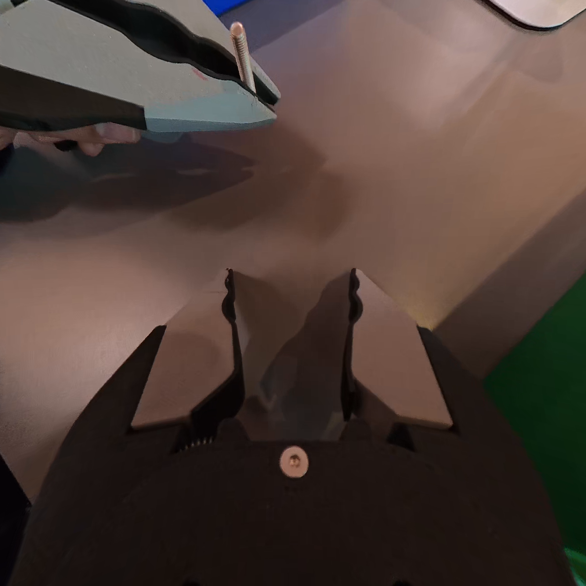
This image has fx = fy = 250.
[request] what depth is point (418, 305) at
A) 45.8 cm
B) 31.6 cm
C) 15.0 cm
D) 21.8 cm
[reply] C
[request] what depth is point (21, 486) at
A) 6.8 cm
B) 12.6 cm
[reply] B
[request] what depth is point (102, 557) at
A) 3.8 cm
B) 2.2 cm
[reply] A
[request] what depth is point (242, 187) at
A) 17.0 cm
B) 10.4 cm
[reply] A
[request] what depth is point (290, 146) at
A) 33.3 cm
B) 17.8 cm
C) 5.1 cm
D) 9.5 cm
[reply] B
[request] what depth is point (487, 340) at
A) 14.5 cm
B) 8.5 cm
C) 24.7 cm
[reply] A
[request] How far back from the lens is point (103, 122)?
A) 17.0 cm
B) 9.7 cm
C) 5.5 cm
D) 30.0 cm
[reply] B
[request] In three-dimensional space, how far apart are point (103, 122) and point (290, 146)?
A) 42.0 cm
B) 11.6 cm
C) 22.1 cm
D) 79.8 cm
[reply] B
